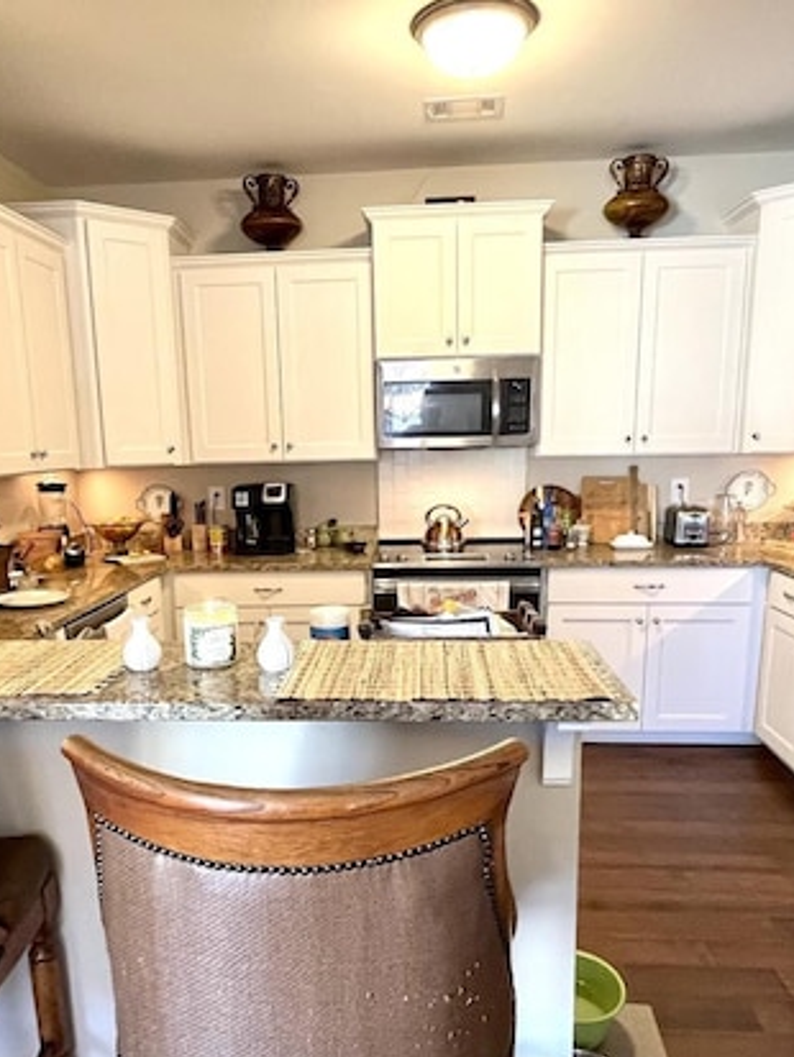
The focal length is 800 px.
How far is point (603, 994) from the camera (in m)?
1.881
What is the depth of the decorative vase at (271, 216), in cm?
379.9
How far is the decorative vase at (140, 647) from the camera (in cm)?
124.4
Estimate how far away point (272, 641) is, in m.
1.222
